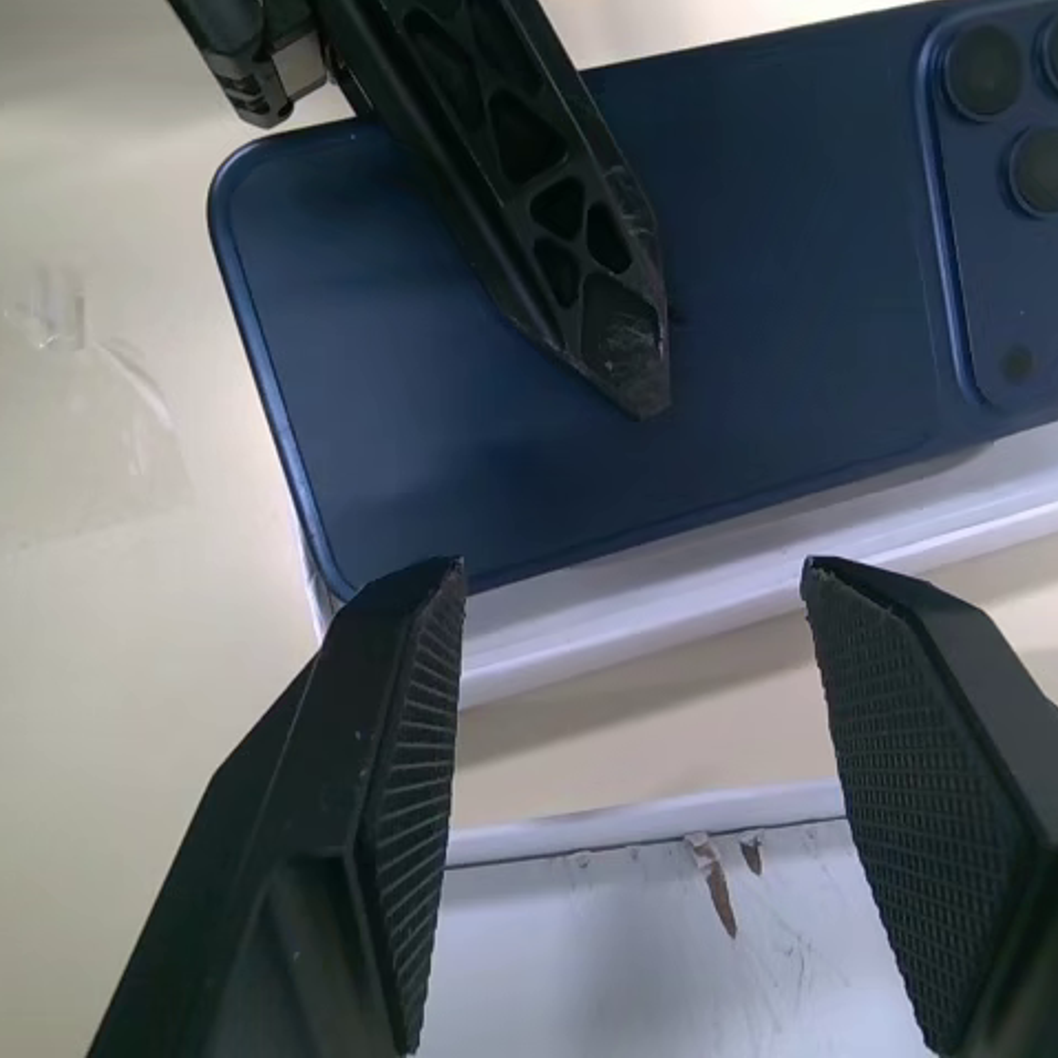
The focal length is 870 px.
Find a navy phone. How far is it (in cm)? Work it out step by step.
Position in the image: (895, 195)
Edges: (652, 57), (746, 512)
Apparent size = √((746 − 652)² + (512 − 57)²) = 465 px
Real size ≈ 7.0 cm
Depth = focal length × real size / apparent size = 870 × 7.0 / 465 = 13.1 cm
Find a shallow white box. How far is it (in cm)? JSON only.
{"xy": [710, 582], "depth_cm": 15.0}
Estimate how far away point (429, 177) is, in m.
0.12
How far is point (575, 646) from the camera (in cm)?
14.5
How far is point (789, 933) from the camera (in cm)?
13.5
